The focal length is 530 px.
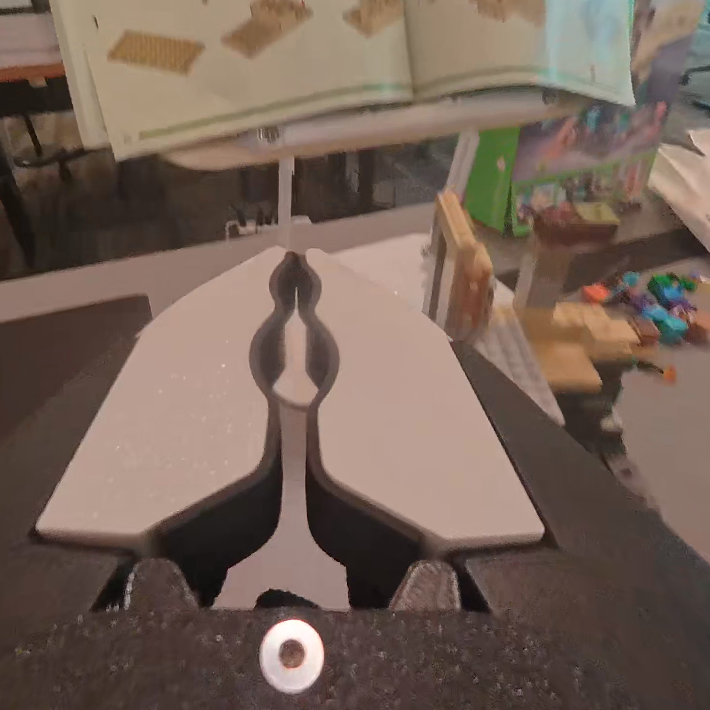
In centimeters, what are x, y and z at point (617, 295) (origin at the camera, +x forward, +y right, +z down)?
(46.5, 21.5, -5.7)

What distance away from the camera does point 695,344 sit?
0.432 m

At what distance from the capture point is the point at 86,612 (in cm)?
5.6

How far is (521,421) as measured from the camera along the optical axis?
8.5cm

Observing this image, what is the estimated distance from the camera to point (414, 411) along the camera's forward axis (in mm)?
84

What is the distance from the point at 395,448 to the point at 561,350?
234 millimetres

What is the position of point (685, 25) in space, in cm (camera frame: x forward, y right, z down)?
(48.4, 29.9, -30.8)

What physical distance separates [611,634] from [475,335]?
0.193 metres

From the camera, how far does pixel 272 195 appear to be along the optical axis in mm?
2058

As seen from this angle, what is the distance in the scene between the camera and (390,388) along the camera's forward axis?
0.287 feet

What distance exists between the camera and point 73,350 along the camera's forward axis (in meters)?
0.392

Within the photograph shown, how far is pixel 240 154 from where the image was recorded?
294mm

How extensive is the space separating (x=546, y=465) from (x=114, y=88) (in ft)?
0.901

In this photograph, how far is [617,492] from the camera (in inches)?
3.01

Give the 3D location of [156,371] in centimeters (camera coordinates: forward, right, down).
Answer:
(8.5, -3.3, 0.2)
